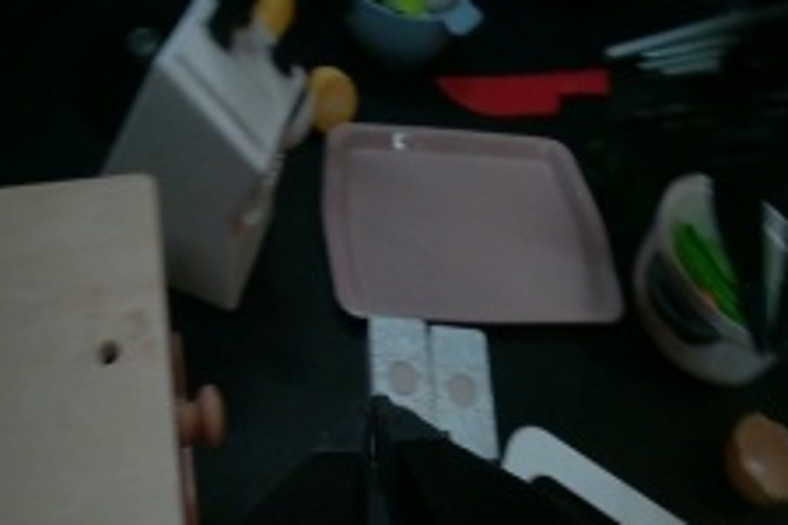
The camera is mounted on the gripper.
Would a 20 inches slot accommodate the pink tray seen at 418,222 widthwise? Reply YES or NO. YES
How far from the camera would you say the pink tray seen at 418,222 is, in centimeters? about 47.4 centimeters
